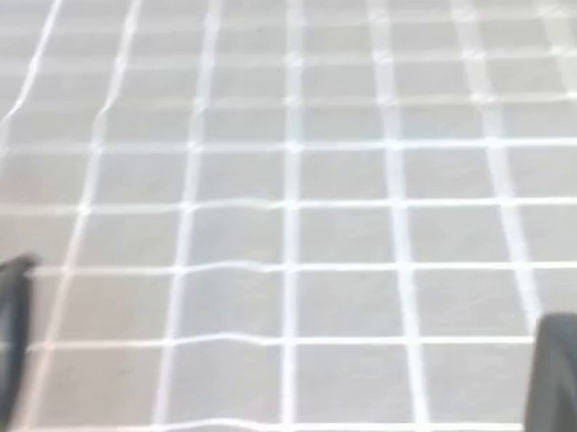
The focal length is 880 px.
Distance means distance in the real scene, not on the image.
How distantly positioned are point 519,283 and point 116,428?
0.574 feet

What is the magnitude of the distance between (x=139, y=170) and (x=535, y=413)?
0.328m

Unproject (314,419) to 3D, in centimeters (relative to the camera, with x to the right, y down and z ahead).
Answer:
(0.9, 7.5, 32.4)

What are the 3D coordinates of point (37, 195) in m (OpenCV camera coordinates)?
(-0.119, -0.010, 0.413)

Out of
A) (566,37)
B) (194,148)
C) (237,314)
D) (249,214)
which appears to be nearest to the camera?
(237,314)

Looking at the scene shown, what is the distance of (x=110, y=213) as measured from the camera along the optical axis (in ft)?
1.328

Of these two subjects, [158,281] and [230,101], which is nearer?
[158,281]

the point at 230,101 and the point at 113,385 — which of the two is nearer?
the point at 113,385

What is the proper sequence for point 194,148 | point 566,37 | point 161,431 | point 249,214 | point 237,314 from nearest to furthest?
point 161,431 < point 237,314 < point 249,214 < point 194,148 < point 566,37

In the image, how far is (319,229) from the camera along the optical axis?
397 mm

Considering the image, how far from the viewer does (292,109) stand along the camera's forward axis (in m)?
0.462

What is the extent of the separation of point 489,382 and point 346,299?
0.066 metres

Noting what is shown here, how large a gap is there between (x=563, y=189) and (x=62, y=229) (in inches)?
9.13

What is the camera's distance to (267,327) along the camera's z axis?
0.355 meters

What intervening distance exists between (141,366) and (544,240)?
0.183 m

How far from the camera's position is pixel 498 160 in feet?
1.418

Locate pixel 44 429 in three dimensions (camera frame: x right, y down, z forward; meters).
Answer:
(-0.089, 0.078, 0.320)

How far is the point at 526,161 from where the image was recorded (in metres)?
0.431

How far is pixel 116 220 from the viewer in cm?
40.1

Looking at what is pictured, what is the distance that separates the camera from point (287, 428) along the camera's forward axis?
0.321 meters

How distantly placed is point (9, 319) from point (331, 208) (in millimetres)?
150

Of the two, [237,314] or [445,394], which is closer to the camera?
[445,394]

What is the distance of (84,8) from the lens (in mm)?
537
